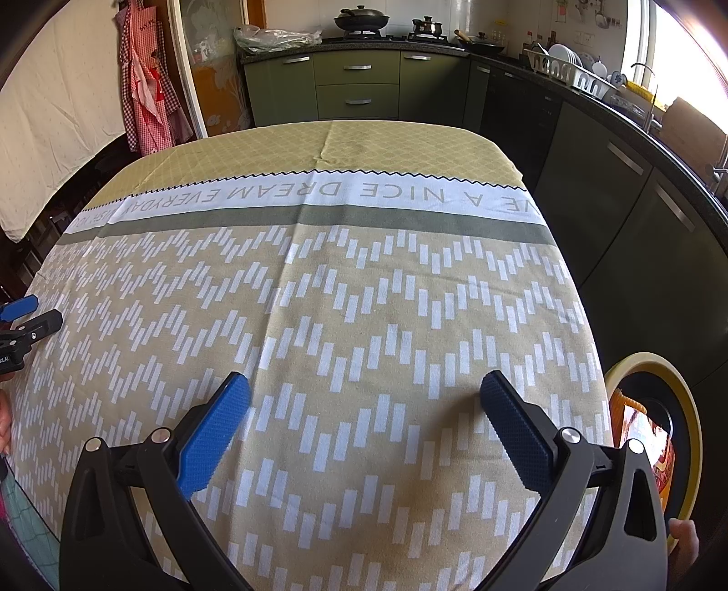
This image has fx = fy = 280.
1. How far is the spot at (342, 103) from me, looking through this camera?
I'd say 132.5 centimetres.
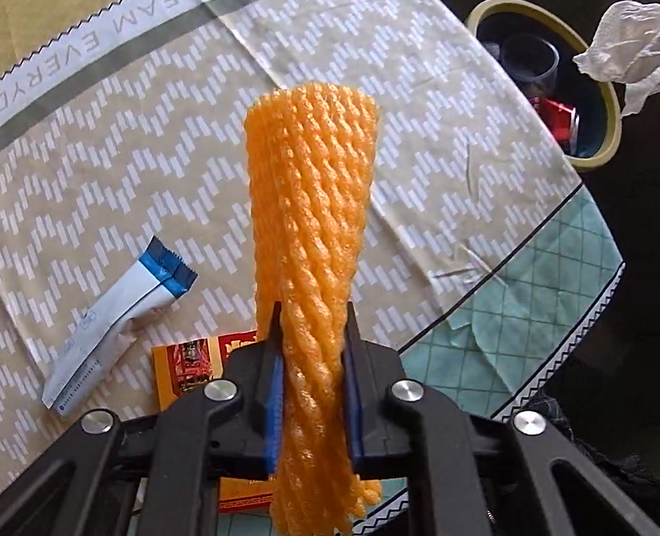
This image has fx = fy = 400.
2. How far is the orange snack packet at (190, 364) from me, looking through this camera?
I'd say 20.8 centimetres.
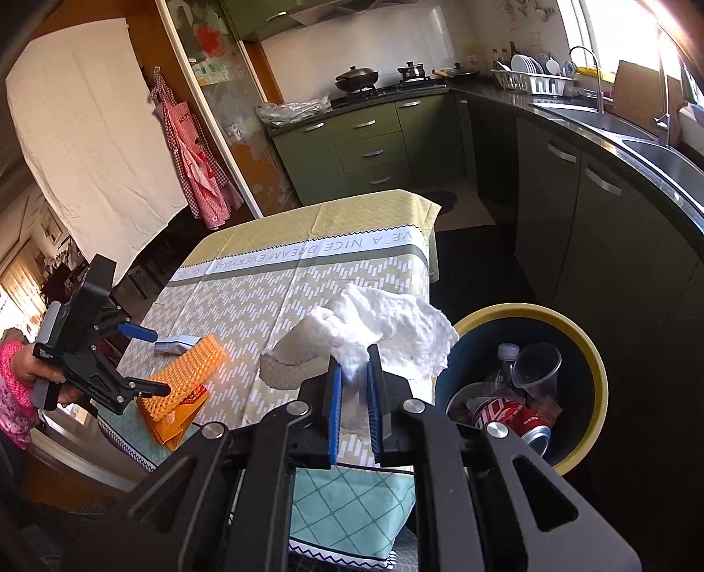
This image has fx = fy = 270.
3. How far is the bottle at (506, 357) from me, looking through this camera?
I'd say 32.8 centimetres.
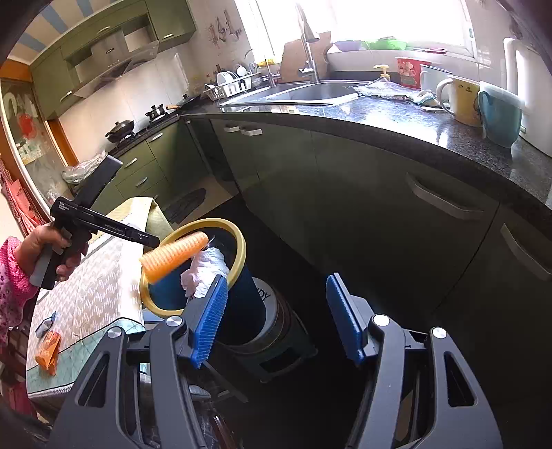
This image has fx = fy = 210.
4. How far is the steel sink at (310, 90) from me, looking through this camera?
I'd say 79.6 centimetres.
